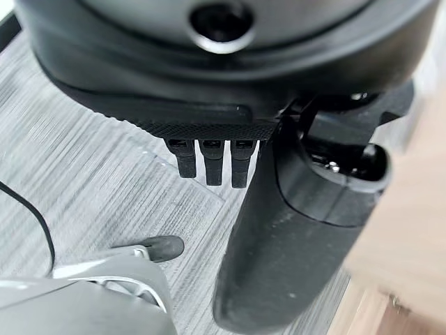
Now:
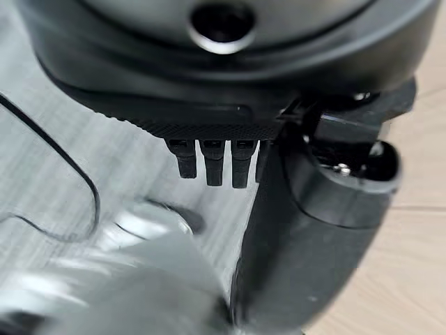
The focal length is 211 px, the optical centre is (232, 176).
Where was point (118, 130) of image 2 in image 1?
[125, 194]
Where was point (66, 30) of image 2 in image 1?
on the gripper
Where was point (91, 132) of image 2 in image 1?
[98, 195]
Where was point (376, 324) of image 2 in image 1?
out of view
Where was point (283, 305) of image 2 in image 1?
moved
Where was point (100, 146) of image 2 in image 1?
[105, 210]
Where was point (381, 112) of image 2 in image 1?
on the gripper
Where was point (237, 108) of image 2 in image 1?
on the gripper
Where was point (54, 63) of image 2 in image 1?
on the gripper
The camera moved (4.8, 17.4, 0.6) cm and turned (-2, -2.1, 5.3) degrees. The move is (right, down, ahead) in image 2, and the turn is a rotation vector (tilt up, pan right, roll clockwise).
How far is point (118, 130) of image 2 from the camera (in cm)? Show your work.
Match in image 1: (125, 194)
Lens distortion: small
Corrected for the turn = (125, 194) rotated by (2, 2.1, -5.3) degrees = (137, 196)
Shift in y = 196 - 130 = 66 px
Pixels from centre = 196 - 176 = 20 px
Depth = (focal length * move down - pixels from centre * move ahead) / shift = (211 * 17.4 - 20 * 0.6) / 66 = (3671.4 - 12) / 66 = 3659.4 / 66 = 55.4 cm
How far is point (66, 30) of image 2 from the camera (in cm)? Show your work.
Match in image 1: it moves with the camera, so can't triangulate
Estimated depth: about 4.3 cm
